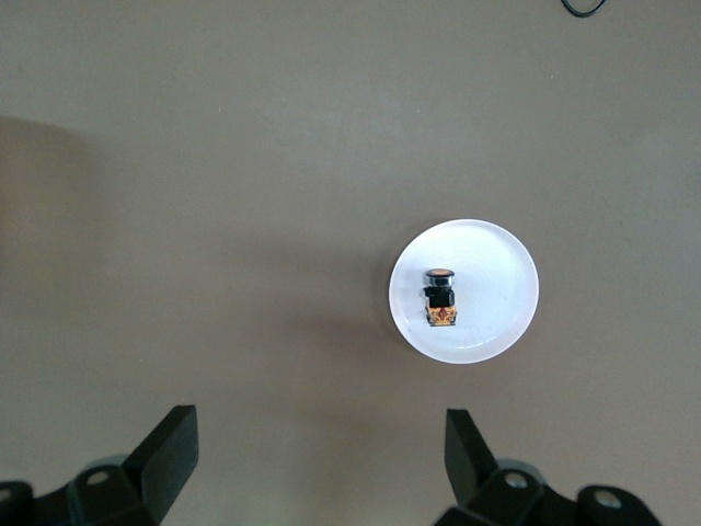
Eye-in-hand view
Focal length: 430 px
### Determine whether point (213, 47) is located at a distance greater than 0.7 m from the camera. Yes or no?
No.

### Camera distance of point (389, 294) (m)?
0.532 m.

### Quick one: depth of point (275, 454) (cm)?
59.7 cm.

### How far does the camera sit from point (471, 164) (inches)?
20.2 in.

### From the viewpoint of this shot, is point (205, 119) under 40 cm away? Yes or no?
No.

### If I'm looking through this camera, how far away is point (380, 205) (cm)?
52.8 cm.

